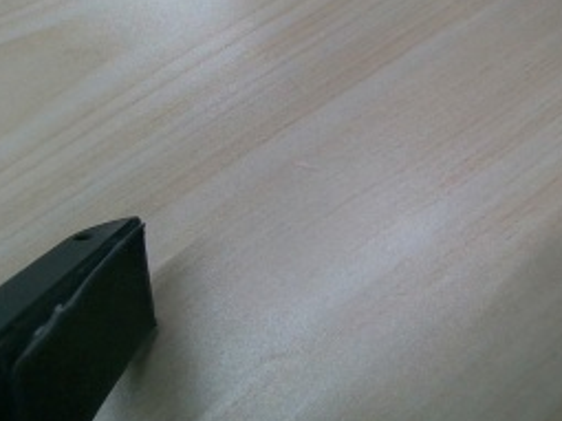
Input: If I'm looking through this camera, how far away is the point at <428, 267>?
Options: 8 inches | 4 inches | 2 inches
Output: 4 inches
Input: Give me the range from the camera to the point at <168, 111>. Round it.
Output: 5 inches
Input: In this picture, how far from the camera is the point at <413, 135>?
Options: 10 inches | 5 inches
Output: 5 inches
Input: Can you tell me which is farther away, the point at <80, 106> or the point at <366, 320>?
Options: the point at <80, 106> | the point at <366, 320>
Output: the point at <80, 106>
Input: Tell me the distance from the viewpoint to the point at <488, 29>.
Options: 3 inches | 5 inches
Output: 5 inches
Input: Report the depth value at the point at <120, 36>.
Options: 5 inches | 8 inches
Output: 5 inches
